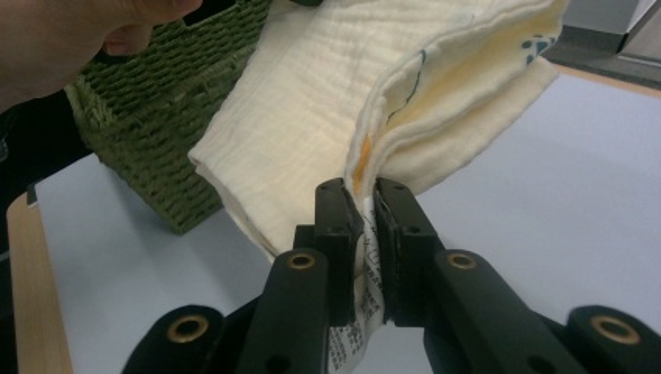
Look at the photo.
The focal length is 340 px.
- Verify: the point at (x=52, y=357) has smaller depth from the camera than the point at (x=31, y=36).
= No
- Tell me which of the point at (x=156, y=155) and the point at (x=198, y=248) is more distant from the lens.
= point at (x=198, y=248)
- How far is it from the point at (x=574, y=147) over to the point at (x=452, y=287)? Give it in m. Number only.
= 0.30
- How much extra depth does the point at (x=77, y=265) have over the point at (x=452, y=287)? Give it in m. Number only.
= 0.25
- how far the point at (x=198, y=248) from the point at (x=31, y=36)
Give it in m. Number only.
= 0.19
